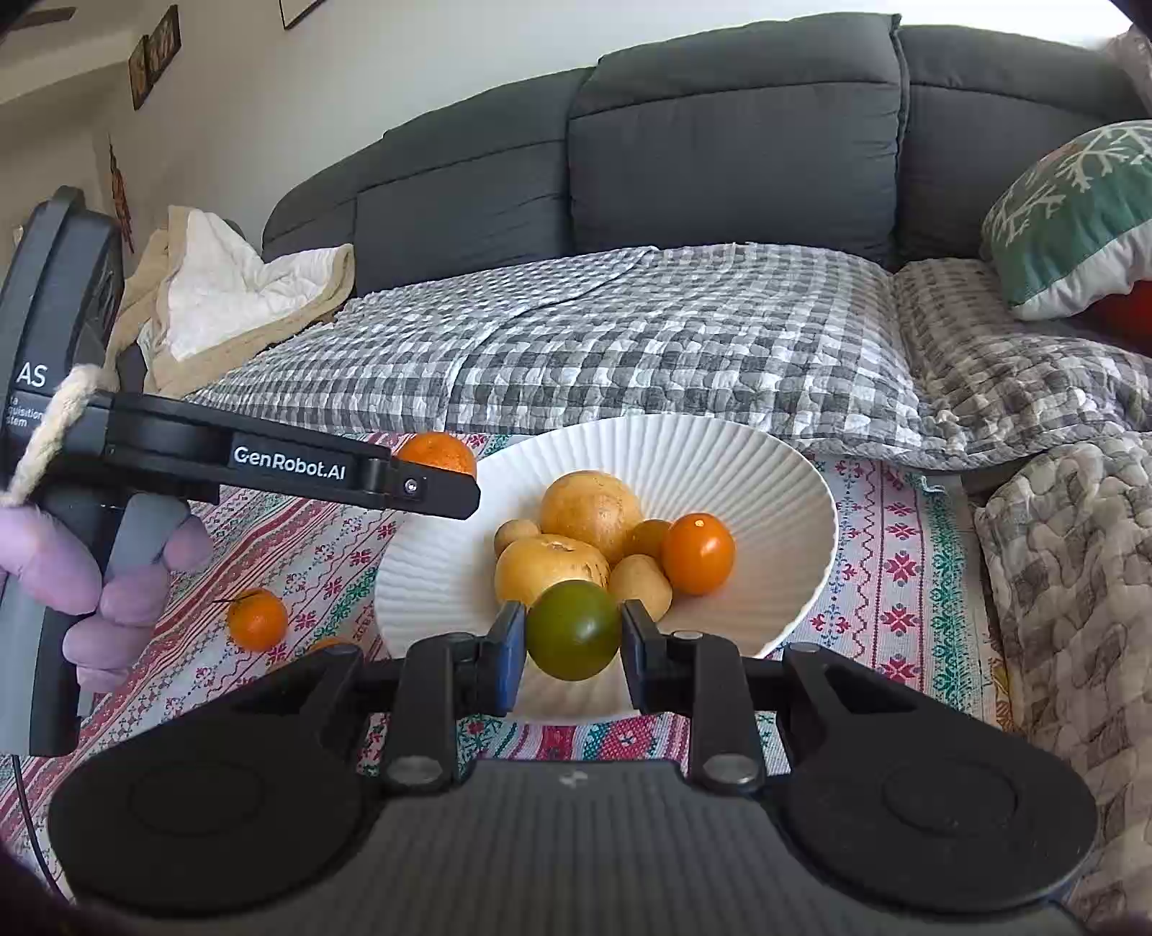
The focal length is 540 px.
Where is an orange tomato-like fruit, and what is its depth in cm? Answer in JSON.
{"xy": [698, 554], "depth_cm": 20.7}
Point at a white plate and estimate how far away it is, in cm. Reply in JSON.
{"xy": [682, 466], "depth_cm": 29.4}
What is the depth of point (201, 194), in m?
1.698
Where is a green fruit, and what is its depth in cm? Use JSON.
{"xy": [574, 622], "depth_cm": 13.2}
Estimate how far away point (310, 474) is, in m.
0.135
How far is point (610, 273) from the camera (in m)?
0.668
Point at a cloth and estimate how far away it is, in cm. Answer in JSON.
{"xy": [837, 356], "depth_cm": 32.2}
